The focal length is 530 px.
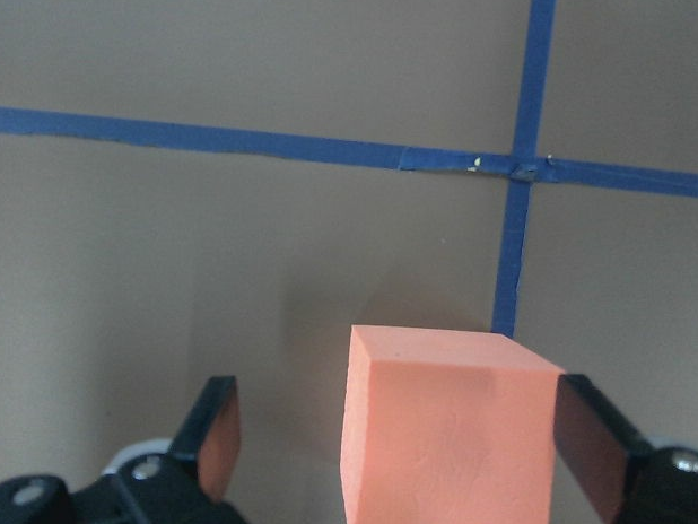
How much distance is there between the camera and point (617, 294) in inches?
8.71

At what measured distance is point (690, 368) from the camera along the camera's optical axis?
22.5 centimetres

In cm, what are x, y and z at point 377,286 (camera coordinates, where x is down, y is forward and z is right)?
(1.0, 21.6, 1.2)

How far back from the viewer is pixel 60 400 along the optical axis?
213 mm

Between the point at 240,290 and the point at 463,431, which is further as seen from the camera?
the point at 240,290

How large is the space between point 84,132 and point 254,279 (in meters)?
0.09

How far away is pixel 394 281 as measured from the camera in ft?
0.71

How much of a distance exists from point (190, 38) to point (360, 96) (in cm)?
7.0

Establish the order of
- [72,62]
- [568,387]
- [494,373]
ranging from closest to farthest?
[568,387]
[494,373]
[72,62]

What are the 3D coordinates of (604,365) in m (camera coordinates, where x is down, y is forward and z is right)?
(0.044, 0.223, 0.109)

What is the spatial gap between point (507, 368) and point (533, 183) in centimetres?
9.2

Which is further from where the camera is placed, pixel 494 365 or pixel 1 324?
pixel 1 324

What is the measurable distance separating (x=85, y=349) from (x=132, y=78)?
108 millimetres

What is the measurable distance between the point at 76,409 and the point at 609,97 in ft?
0.82

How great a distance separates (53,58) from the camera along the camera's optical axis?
0.20 metres

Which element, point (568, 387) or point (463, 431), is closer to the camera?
point (568, 387)

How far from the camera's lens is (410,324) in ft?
0.71

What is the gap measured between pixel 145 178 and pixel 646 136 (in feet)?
0.67

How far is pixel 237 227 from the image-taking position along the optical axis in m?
0.21

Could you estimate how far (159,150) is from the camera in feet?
0.68

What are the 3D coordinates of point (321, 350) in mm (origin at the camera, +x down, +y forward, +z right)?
(36, 216, -11)

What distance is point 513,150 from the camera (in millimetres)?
215

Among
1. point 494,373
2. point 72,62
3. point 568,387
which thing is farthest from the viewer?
point 72,62
